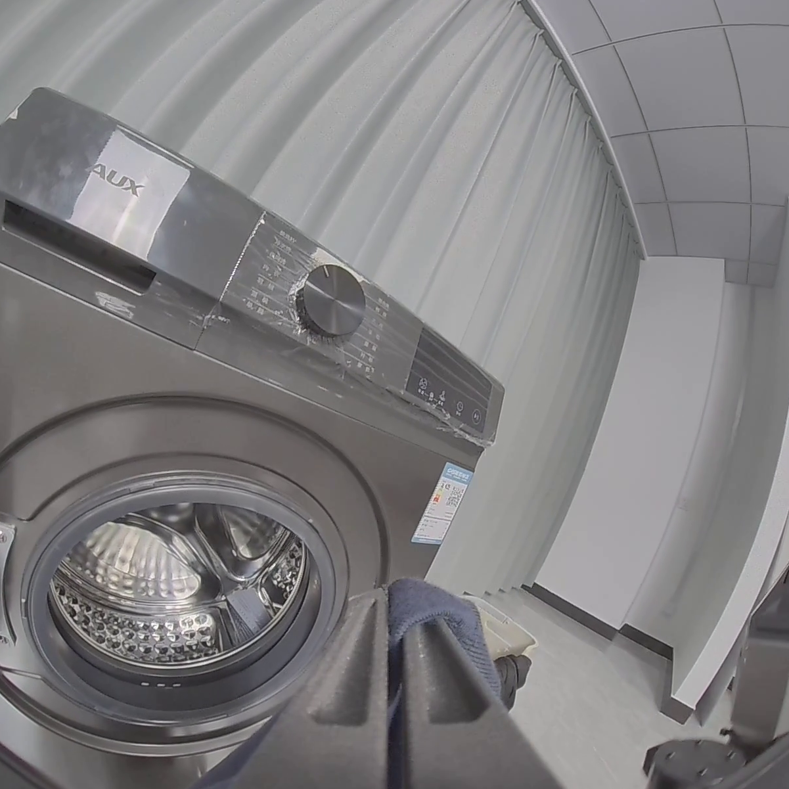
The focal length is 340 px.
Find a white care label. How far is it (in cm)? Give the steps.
Position in the image: (450, 487)
Opposite edges: (425, 543), (461, 467)
Size in the image = sqrt((461 - 425)^2 + (543 - 467)^2) = 84 px
Physical size ≈ 11.2 cm
Distance from the camera = focal length * physical size / size in the image = 340 * 11.2 / 84 = 45.3 cm
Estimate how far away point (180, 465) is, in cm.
24.8
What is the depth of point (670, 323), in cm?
212.0
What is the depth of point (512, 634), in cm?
82.9
